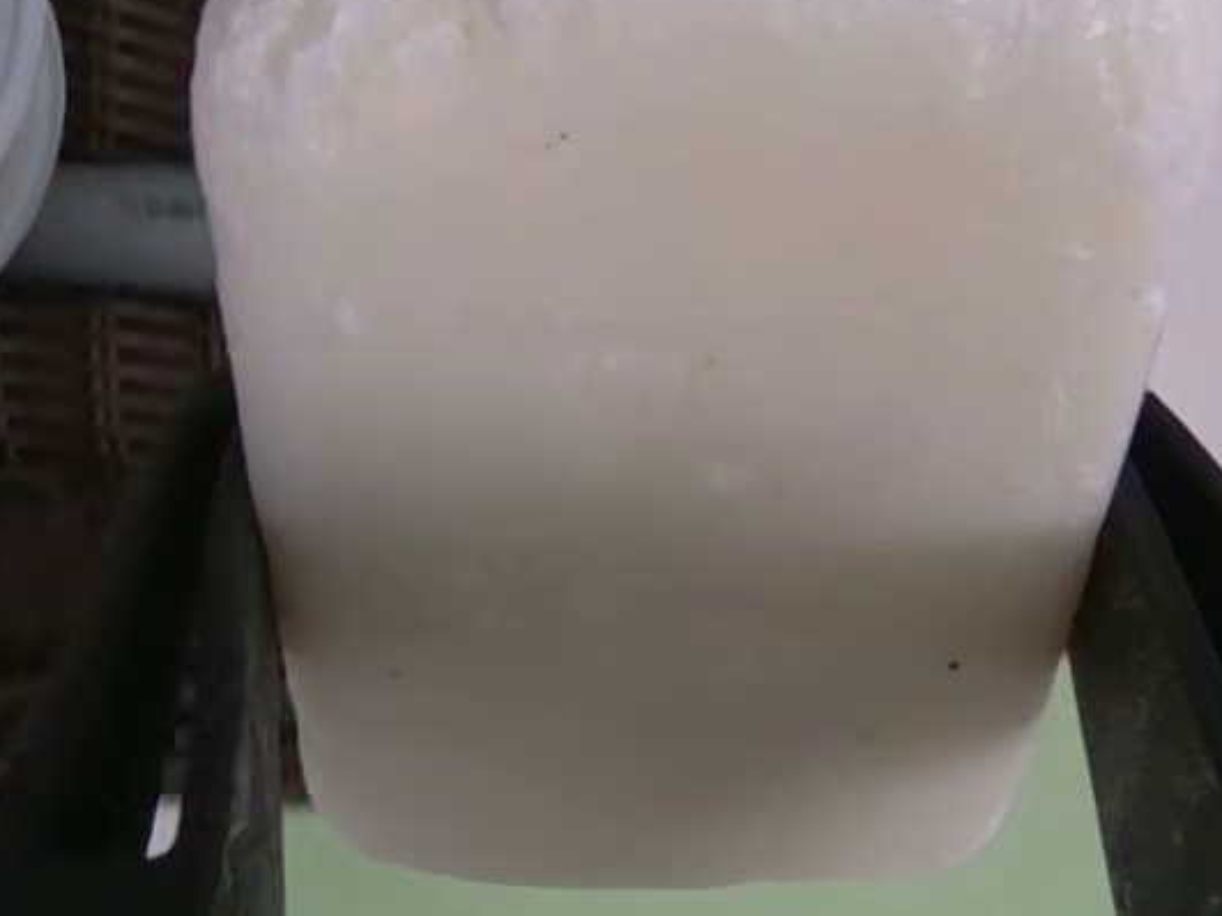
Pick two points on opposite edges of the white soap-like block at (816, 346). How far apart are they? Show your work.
True size ≈ 5.5 cm
Opposite edges: (228, 346), (1156, 346)
Size in pixels = 1156 − 228 = 928 px
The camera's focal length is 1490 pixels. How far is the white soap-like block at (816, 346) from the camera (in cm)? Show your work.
Depth = focal length × true size / size in pixels = 1490 × 5.5 / 928 = 8.8 cm
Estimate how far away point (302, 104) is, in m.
0.080
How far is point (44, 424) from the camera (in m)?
0.278
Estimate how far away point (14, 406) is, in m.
0.276
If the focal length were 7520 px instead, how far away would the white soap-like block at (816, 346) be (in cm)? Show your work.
Depth = focal length × true size / size in pixels = 7520 × 5.5 / 928 = 44.6 cm
